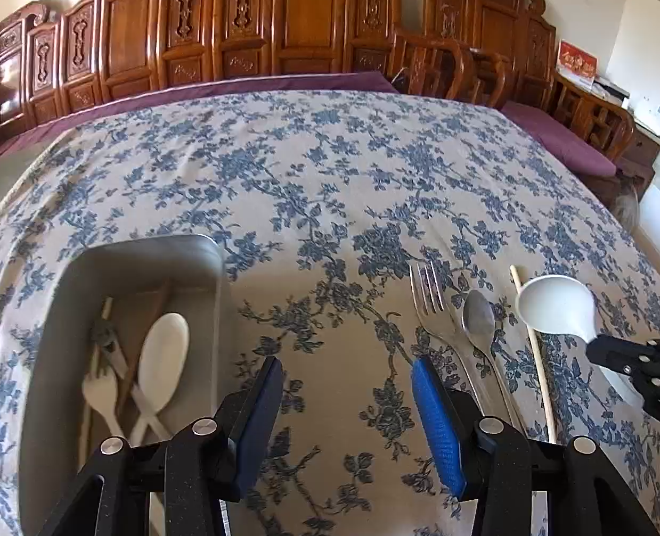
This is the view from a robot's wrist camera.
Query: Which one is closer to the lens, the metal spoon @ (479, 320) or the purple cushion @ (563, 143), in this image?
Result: the metal spoon
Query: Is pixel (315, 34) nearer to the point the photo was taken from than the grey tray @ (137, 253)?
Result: no
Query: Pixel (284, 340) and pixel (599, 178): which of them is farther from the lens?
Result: pixel (599, 178)
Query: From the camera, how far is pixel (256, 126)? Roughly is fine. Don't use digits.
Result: forty-five centimetres
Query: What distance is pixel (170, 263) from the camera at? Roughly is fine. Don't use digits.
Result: twenty-one centimetres
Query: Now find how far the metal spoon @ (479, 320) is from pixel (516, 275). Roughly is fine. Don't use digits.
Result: seven centimetres
